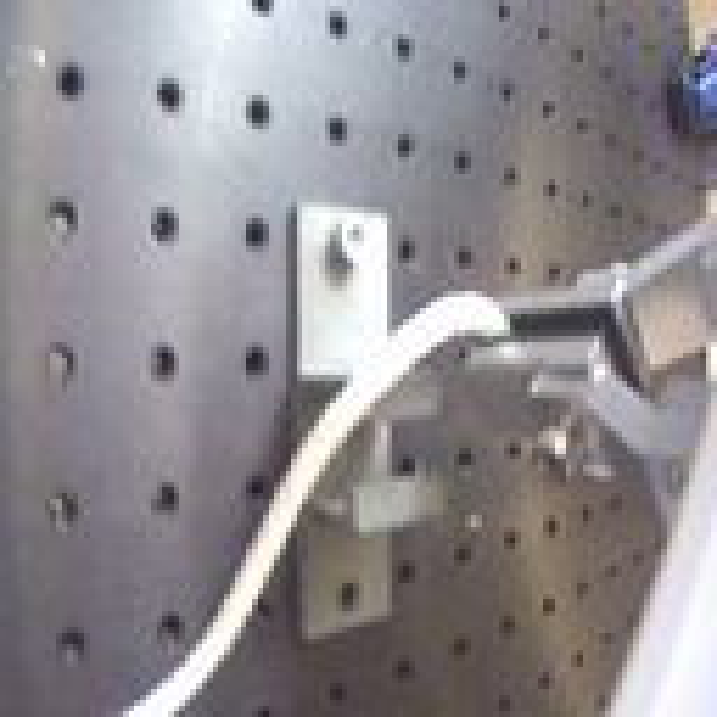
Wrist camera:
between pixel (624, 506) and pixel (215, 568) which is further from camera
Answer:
pixel (624, 506)
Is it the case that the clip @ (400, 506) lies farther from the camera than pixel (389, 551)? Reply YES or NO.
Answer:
NO.
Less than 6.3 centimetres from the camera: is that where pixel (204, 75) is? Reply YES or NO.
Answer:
NO.
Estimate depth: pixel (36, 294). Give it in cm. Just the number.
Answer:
11.8
